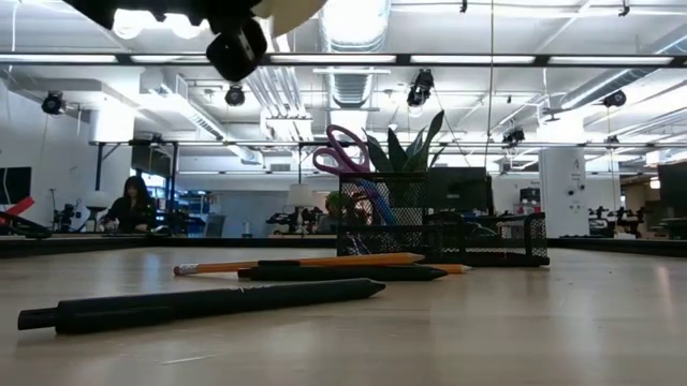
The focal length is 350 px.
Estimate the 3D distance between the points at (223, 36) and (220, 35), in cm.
0.5
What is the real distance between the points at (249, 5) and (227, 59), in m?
0.070
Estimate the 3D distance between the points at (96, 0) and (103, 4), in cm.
0.8
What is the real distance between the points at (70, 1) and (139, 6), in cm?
9.1
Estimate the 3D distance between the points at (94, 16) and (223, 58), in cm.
12.7
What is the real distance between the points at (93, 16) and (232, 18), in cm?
14.8
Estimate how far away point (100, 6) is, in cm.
34.3
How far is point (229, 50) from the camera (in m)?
0.350
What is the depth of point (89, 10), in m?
0.334
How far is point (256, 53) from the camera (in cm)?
38.6
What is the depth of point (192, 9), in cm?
31.6
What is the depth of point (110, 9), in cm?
35.2
